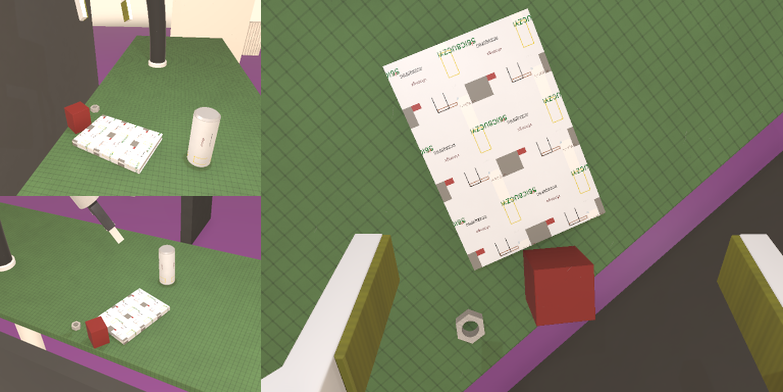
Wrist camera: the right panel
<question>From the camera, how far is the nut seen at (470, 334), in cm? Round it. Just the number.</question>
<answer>45</answer>
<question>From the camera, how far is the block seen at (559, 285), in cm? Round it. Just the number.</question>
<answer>39</answer>
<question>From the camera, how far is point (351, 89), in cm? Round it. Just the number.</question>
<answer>41</answer>
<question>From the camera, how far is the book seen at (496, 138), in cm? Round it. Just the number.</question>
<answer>42</answer>
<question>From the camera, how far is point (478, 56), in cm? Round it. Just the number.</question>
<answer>40</answer>
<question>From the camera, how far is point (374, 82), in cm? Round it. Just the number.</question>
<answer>41</answer>
